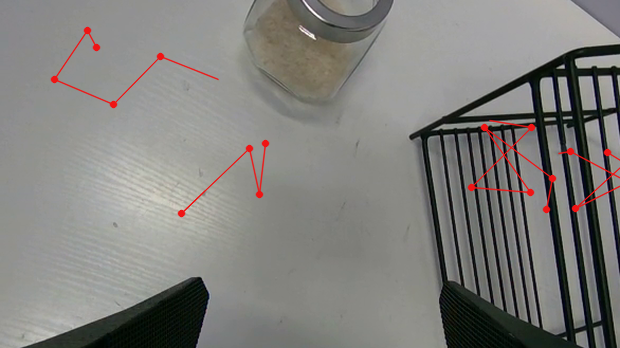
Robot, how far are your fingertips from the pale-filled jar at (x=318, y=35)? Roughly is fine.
17 cm
